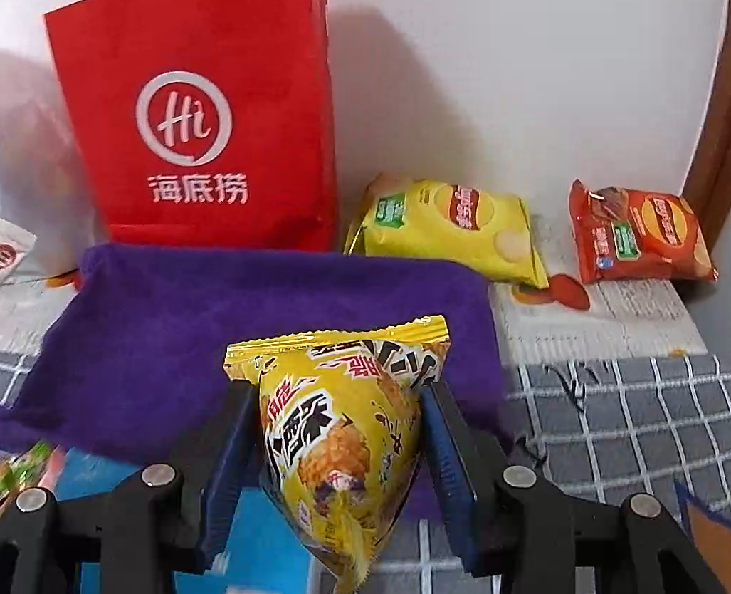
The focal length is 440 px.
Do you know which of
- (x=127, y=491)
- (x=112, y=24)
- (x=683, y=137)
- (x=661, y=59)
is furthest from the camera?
(x=683, y=137)

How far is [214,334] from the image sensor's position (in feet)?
1.131

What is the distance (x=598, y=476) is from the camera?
25.7cm

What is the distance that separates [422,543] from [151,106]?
36.9 cm

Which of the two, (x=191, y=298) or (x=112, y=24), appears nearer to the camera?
(x=112, y=24)

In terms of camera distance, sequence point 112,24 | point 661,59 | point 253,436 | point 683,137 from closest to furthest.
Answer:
point 253,436 < point 112,24 < point 661,59 < point 683,137

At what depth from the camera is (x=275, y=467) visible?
0.290ft

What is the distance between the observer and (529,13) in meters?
0.347

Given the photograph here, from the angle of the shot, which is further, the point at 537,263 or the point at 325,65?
the point at 537,263

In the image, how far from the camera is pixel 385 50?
0.381 meters

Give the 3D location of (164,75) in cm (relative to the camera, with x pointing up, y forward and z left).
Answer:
(16.8, 27.8, 15.2)

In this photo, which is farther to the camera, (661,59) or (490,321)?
(661,59)

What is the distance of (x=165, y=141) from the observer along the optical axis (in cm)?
31.9

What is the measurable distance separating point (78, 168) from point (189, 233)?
0.152 meters

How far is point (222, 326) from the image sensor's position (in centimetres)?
35.0

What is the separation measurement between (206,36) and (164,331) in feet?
0.783

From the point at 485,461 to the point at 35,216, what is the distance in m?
0.445

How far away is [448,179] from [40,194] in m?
0.432

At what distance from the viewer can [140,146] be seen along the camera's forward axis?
1.057ft

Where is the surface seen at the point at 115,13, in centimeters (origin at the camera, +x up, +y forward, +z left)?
(21.0, 23.6, 18.3)

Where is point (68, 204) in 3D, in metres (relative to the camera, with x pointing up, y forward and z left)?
(0.092, 0.362, 0.299)

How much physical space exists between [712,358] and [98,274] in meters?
0.586

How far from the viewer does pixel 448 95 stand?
0.411m
